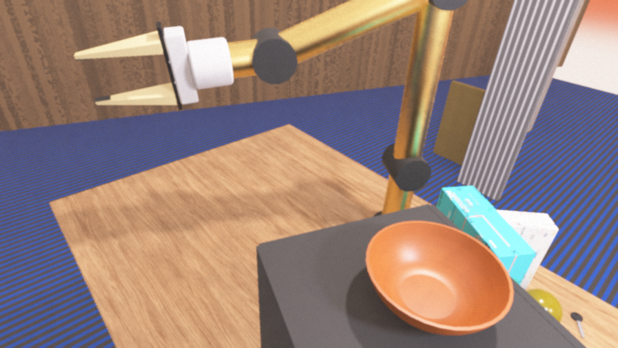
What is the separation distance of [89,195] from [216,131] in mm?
2004

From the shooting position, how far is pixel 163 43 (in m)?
0.517

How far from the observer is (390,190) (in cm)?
73.3

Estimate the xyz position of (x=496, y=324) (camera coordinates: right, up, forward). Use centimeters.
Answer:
(18.2, -14.6, 35.7)

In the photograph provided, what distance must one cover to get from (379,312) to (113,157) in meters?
2.523

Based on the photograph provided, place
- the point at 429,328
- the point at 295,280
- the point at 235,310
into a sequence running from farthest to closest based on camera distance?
the point at 235,310
the point at 295,280
the point at 429,328

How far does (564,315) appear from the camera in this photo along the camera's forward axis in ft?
2.150

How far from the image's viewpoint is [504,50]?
192.0cm

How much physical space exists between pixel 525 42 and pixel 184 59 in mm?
1871

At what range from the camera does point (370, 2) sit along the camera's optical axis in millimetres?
536

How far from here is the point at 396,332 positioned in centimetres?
34.6

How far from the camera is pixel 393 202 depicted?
73.9cm

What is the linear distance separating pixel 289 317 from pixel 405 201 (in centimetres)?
44.1

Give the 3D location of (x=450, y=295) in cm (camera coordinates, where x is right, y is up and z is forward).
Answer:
(14.6, -12.5, 37.9)

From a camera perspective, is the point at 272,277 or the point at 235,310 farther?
the point at 235,310

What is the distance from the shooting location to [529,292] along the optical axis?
62.1cm

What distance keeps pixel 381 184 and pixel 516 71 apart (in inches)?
55.08

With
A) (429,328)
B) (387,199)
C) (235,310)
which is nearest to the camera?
(429,328)

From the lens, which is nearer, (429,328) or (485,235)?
(429,328)

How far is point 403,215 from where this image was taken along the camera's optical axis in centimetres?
49.3

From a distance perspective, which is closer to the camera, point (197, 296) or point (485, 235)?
point (485, 235)

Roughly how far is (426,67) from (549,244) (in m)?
0.349

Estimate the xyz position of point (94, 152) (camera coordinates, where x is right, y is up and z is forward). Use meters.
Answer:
(-1.449, 0.142, 2.498)
